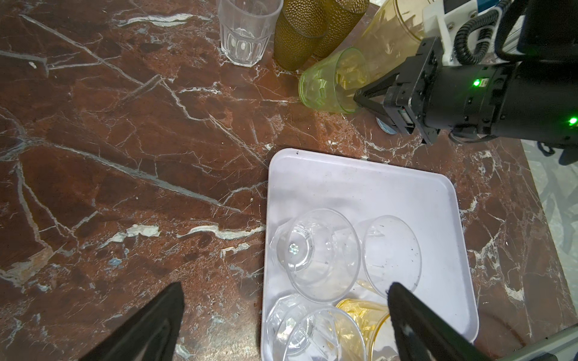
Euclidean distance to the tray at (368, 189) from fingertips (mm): 290
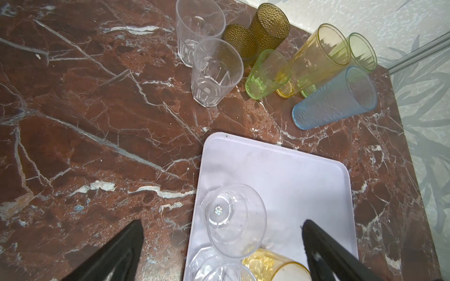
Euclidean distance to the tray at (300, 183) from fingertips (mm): 320
